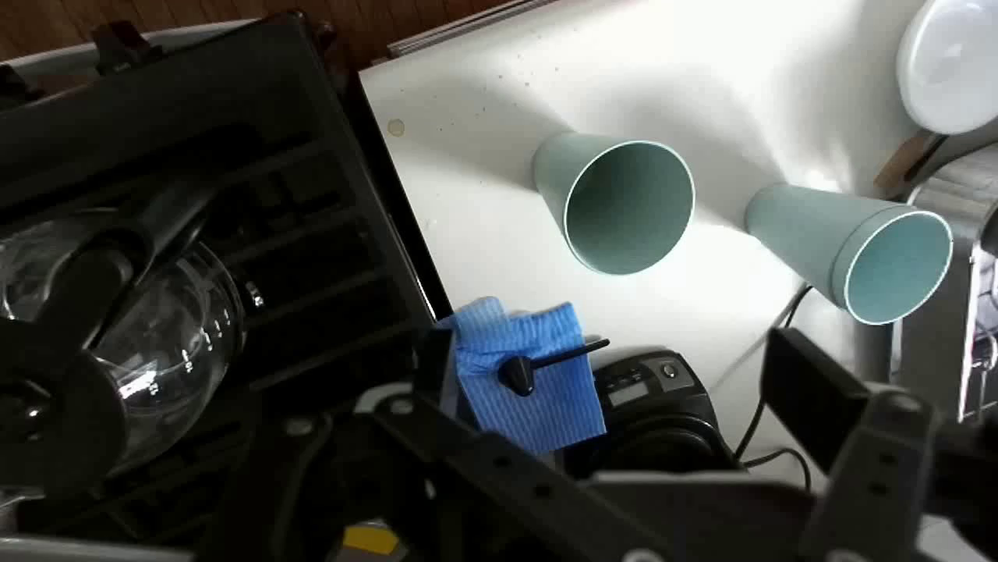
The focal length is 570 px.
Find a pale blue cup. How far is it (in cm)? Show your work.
Location: (851, 247)
Opposite edges: (836, 305), (854, 196)
Span in the image = √((854 − 836)² + (305 − 196)²) = 110 px
Real span ≈ 8.4 cm
Distance = focal length × real span ÷ span in the image = 570 × 8.4 ÷ 110 = 43.5 cm
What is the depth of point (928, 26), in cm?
47.4
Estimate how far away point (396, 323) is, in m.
0.456
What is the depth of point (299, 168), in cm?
40.6
